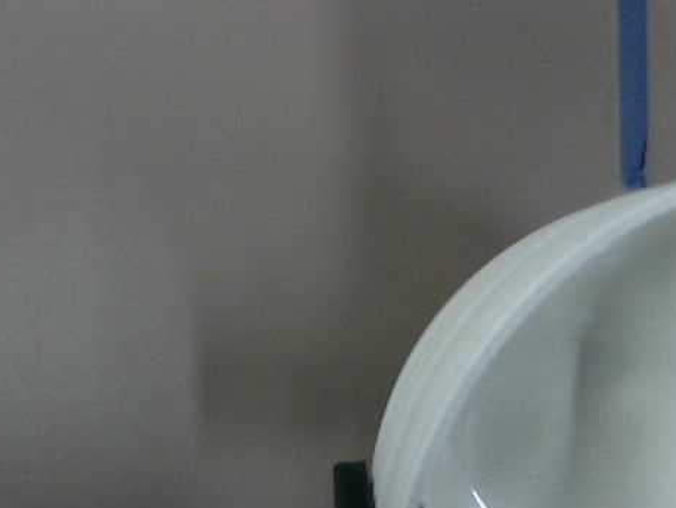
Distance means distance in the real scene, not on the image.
What's the spatial distance between the point at x=204, y=495 and the point at x=582, y=430? Answer in a sentence.

The actual distance between the point at x=204, y=495 and the point at x=582, y=430 is close to 118 millimetres.

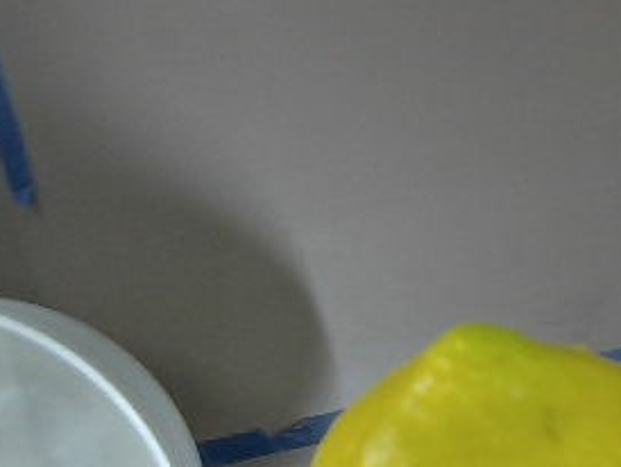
What's the spatial distance between the point at x=14, y=425 and the point at x=112, y=10? Answer in a sentence.

The actual distance between the point at x=14, y=425 and the point at x=112, y=10 is close to 146 millimetres.

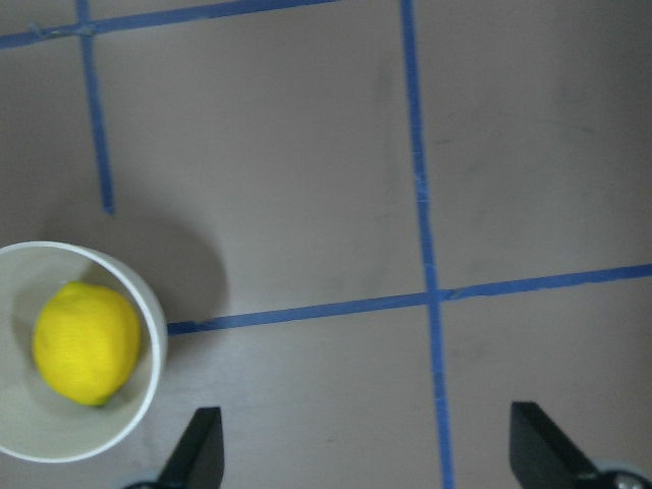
What's the spatial distance between the point at x=445, y=235 and the point at x=207, y=372? Answer in a sentence.

The actual distance between the point at x=445, y=235 and the point at x=207, y=372 is close to 220 millimetres.

